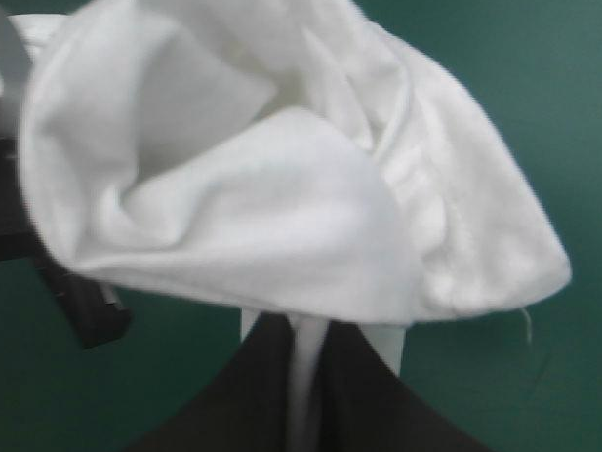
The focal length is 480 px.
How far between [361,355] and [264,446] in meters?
0.03

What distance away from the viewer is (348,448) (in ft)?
0.21

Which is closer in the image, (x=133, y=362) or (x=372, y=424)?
(x=372, y=424)

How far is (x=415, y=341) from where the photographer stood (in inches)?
9.74

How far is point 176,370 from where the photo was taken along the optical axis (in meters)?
0.32

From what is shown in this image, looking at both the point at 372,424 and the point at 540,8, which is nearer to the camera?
the point at 372,424

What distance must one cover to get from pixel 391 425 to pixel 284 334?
3.4 cm

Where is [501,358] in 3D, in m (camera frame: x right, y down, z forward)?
(0.093, 0.061, 0.229)

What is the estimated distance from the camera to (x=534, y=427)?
22.4 cm

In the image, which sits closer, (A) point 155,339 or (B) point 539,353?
(B) point 539,353

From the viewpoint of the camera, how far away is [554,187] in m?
0.21

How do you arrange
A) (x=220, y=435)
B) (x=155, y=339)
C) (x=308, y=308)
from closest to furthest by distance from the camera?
1. (x=220, y=435)
2. (x=308, y=308)
3. (x=155, y=339)

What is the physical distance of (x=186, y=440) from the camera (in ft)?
0.21

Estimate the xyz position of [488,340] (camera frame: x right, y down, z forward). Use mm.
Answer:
(88, 53, 231)

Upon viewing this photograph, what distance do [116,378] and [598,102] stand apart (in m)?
0.33

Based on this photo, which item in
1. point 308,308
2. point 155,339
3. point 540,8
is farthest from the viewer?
point 155,339

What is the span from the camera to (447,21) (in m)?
0.23

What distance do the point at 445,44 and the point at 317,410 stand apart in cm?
19.0

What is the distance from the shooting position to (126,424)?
13.44 inches

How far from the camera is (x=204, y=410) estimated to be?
73mm

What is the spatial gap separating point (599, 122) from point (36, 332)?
0.40m

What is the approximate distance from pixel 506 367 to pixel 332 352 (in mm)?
167

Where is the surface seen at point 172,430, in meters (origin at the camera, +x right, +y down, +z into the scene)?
(-0.018, 0.028, 0.067)
